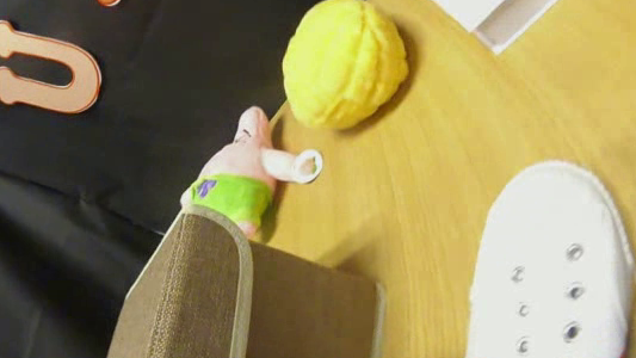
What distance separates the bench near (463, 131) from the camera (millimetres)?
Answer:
304mm
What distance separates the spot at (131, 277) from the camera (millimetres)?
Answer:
960mm
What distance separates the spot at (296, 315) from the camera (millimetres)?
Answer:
236mm
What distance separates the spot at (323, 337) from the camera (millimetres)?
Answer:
240mm
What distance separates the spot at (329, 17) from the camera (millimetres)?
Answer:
377mm
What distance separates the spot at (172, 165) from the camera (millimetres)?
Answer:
963mm
